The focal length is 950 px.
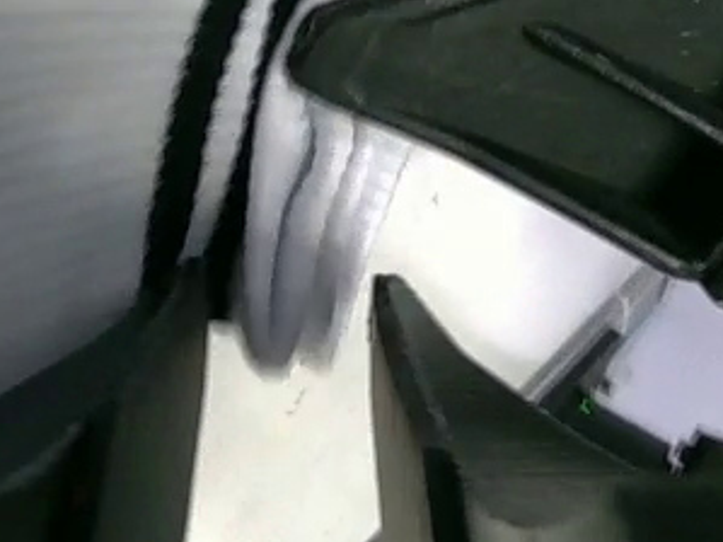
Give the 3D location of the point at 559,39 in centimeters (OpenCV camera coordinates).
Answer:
(3.0, -3.6, 14.4)

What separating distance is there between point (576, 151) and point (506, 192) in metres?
0.14

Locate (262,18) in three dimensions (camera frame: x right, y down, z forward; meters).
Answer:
(-0.015, -0.038, 0.140)

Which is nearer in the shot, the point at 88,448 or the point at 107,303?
the point at 88,448

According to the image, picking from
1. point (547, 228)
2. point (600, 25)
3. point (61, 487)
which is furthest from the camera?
point (547, 228)

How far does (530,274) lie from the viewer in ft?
1.24

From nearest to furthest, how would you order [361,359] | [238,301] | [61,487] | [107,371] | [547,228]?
[61,487] → [107,371] → [238,301] → [361,359] → [547,228]

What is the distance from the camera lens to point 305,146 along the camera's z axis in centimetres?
15.5

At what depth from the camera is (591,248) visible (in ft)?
1.49

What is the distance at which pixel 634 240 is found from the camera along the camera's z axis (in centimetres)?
16.1

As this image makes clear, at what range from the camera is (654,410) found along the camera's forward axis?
0.84 m

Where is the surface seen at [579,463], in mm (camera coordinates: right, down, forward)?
(18, 15, 79)

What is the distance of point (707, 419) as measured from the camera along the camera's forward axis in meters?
0.82

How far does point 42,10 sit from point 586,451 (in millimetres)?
77

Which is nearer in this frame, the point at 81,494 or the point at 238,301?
the point at 81,494

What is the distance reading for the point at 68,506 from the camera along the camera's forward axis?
78 millimetres

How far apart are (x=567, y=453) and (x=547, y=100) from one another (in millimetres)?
83

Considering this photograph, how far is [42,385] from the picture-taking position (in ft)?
0.31

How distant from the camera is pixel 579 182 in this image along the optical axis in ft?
0.53

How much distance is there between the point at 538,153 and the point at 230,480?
11.2cm

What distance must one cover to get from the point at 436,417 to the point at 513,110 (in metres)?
0.07

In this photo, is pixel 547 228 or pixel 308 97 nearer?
pixel 308 97

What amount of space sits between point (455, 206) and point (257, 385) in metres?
0.09
